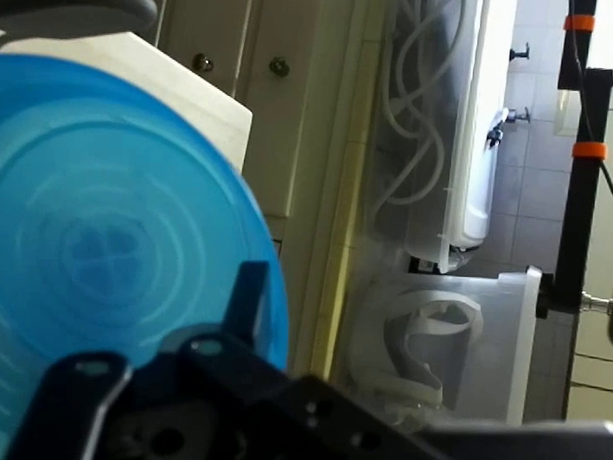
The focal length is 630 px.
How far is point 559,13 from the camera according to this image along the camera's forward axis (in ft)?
4.284

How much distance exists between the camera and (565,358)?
3.553ft

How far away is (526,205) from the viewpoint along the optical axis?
1332 millimetres

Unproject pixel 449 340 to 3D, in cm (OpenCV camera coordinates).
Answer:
(19.7, 15.2, 87.6)

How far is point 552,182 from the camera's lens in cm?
131.2

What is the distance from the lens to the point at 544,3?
131.7cm

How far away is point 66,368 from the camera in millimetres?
107

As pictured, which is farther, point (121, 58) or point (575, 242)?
point (575, 242)

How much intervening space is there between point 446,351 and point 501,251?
0.538 metres

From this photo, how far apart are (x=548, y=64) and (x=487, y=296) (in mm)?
681

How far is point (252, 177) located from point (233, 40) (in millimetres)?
225

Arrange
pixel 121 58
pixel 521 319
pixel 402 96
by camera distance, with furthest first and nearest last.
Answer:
pixel 402 96
pixel 521 319
pixel 121 58

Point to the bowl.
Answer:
(99,245)

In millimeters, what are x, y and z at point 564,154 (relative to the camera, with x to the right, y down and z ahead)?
(536, -158, 1303)

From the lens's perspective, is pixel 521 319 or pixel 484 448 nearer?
pixel 484 448

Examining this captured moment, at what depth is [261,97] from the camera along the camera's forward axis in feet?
3.195

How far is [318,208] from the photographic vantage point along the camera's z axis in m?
0.933

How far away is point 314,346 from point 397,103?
1.210 ft
